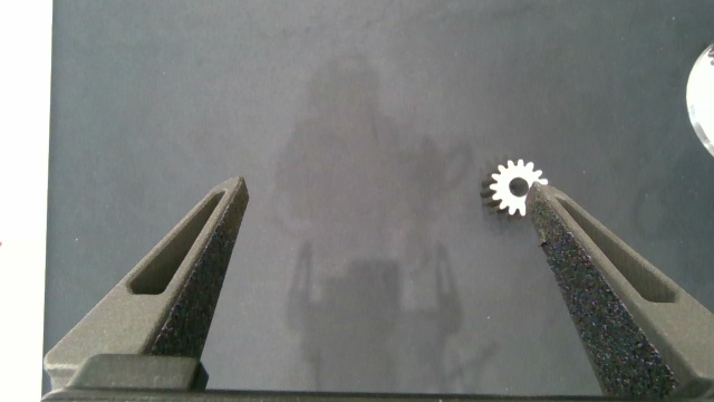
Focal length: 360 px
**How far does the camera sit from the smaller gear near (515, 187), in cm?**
Looks like 28.1 centimeters.

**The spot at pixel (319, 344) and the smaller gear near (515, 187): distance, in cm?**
19.6 centimeters or so.

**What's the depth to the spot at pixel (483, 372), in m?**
Roughly 0.274 meters.

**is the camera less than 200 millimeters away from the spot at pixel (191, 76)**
nope

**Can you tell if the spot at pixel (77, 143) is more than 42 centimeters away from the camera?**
nope

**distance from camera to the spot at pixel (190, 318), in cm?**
Roughly 8.1 centimeters.

